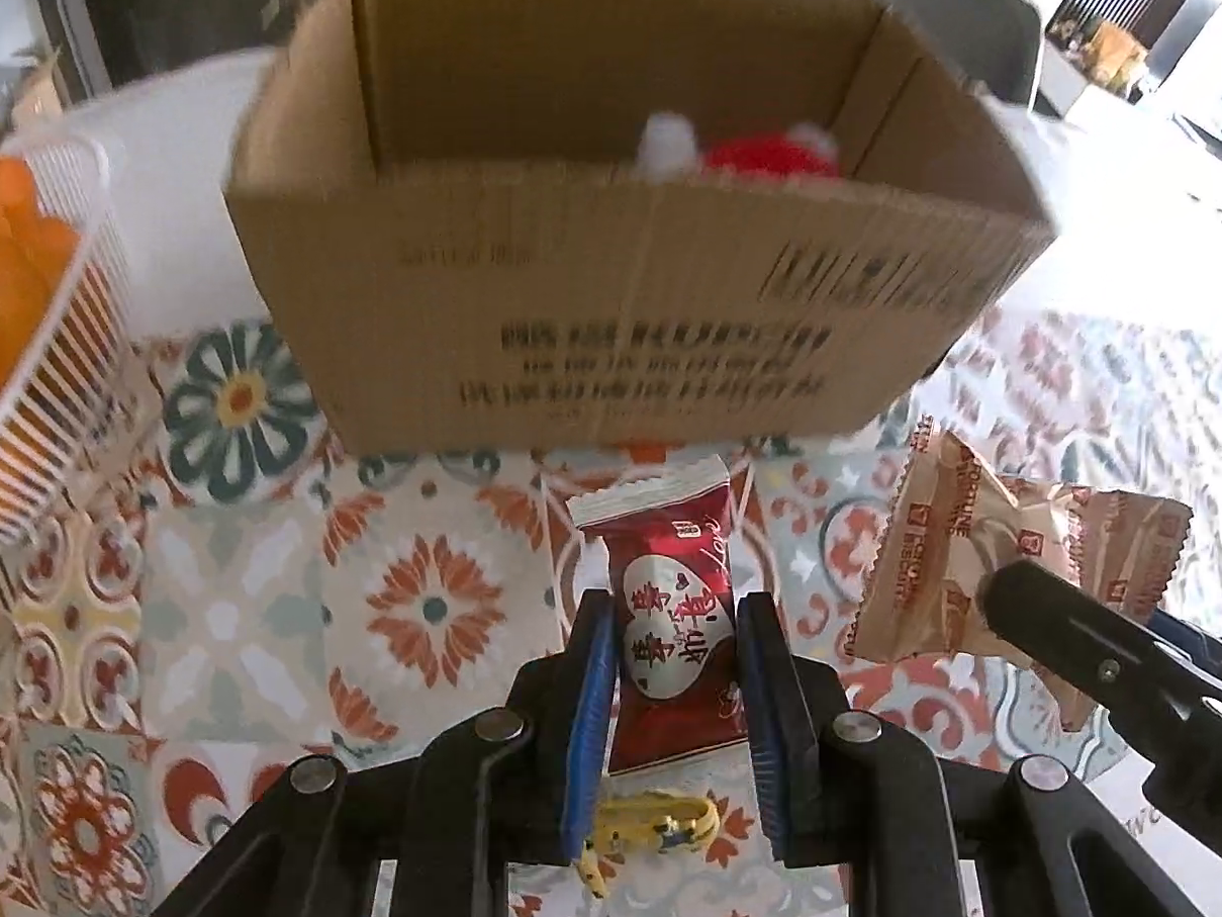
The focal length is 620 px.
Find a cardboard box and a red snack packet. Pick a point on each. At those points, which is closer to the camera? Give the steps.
Cardboard box: at (467, 270), depth ~ 14.2 cm
Red snack packet: at (663, 526), depth ~ 12.0 cm
Compare the depths: 12.0 < 14.2
Answer: red snack packet
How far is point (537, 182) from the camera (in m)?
0.121
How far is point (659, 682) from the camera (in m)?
0.111
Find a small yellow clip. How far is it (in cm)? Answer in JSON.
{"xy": [663, 822], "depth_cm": 17.9}
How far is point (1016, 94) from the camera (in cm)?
55.6
